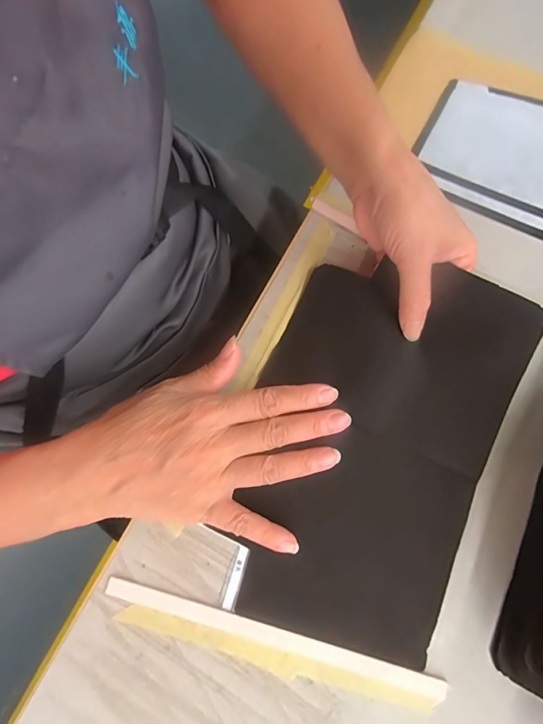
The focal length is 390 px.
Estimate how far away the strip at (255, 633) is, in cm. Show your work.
Opposite edges: (104, 590), (444, 700)
True span ~ 22.4 cm
Span in pixels = sqrt((444 - 104)**2 + (700 - 590)**2) = 357 px
Depth = focal length * true span / span in pixels = 390 * 22.4 / 357 = 24.5 cm
